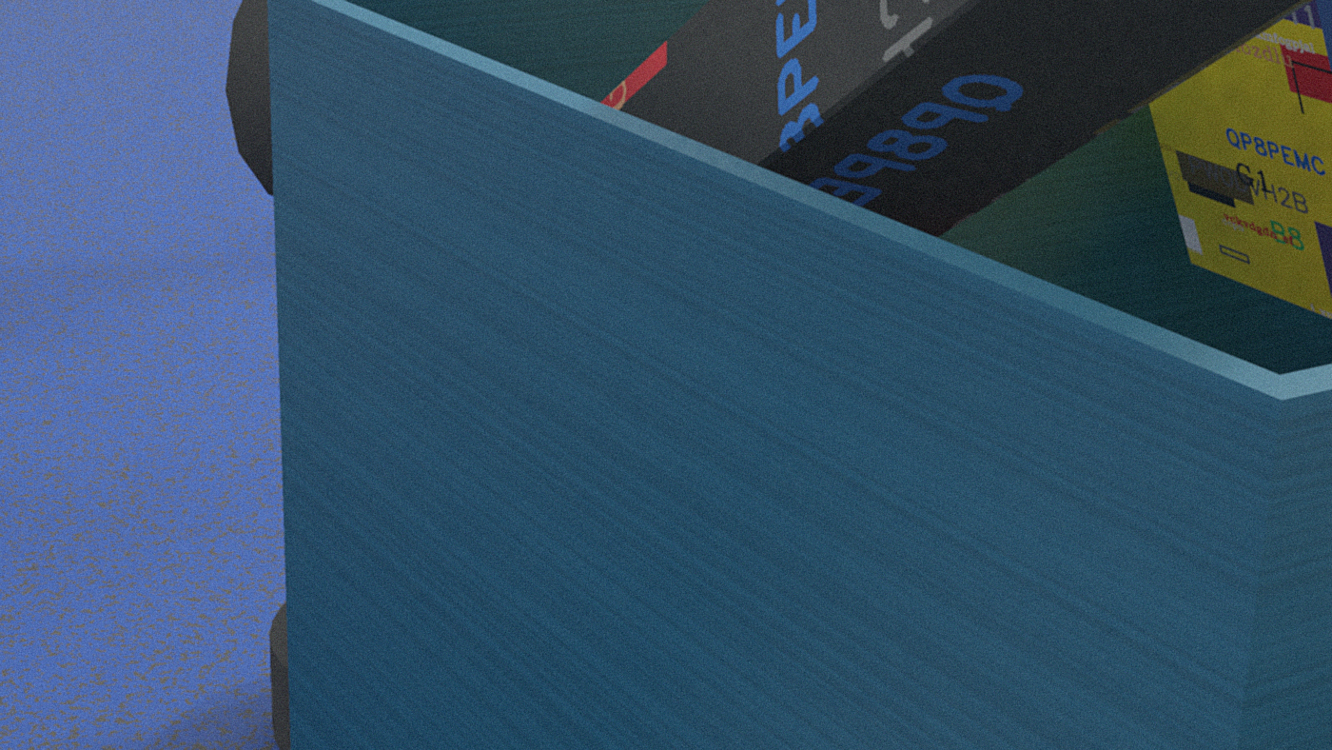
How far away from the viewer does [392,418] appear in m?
0.41

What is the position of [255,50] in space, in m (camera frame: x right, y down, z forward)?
(-0.097, -0.077, 0.529)

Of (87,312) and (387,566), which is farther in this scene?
(87,312)

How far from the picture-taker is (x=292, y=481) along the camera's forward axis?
17.93 inches

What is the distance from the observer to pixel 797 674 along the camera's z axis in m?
0.30

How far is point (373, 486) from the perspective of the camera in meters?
0.42

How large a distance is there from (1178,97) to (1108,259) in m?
0.06

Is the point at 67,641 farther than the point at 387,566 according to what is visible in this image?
Yes

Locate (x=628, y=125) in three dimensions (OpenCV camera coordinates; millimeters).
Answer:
(-5, -36, 322)

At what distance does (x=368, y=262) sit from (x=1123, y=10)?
0.506ft

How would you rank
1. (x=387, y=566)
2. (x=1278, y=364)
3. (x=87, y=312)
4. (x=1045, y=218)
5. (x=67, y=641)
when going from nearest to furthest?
(x=387, y=566), (x=1045, y=218), (x=1278, y=364), (x=67, y=641), (x=87, y=312)

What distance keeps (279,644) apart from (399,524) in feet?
0.58

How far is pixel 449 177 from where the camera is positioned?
1.217 feet

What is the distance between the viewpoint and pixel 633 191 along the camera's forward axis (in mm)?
320

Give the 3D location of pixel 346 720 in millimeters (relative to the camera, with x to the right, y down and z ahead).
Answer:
(-64, 70, 450)

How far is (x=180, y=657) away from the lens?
64.0 centimetres

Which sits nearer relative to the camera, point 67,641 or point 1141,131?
point 1141,131

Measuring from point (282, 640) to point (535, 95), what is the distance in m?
0.27

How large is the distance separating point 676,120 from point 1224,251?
19.4 cm

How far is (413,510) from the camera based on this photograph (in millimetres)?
405

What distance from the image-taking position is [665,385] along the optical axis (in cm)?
32.1

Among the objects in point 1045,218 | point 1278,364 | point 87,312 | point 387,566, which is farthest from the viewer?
point 87,312

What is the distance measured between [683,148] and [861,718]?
82 millimetres
